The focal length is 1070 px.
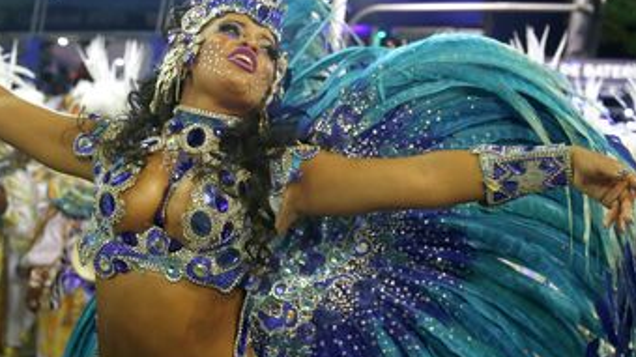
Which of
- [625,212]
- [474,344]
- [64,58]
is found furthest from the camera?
[64,58]

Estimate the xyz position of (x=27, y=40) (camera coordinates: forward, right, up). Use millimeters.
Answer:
(13576, -3690, 1757)

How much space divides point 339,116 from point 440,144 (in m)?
0.33

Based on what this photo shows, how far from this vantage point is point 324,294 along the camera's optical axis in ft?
10.5

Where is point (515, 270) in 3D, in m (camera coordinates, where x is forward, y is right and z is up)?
(3.18, 0.59, -0.27)

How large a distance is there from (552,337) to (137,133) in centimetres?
134

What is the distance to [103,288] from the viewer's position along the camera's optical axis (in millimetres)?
2836

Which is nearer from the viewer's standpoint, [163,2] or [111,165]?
[111,165]

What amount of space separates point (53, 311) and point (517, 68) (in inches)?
231

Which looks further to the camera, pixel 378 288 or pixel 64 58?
pixel 64 58

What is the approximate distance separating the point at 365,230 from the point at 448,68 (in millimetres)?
554

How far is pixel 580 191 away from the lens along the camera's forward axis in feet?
9.29

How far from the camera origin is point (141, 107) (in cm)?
309

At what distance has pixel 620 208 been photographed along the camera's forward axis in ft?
8.42

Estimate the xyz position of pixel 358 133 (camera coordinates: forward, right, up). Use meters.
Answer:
(3.29, 0.12, 0.14)

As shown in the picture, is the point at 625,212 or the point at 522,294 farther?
the point at 522,294

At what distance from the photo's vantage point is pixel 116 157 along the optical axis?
293 centimetres

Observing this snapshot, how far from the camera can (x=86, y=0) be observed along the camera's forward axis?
16.1m

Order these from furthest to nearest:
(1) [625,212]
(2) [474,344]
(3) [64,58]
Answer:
(3) [64,58] > (2) [474,344] > (1) [625,212]

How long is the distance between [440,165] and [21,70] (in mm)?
4678

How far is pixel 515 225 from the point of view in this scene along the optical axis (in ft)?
10.4

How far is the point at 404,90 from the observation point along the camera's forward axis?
10.8 feet

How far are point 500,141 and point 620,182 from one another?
2.11 ft
